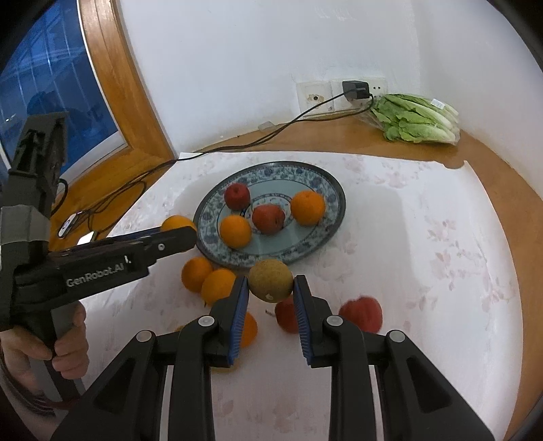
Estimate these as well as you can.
Q: How wide should I open the fingers to get around the orange located at 308,207?
A: 3.4 centimetres
Q: Report the depth value at the orange located at 308,207.
A: 19.7 centimetres
Q: Can you tell me which is farther away, the wall socket located at 315,92 or the blue-patterned plate?
A: the wall socket
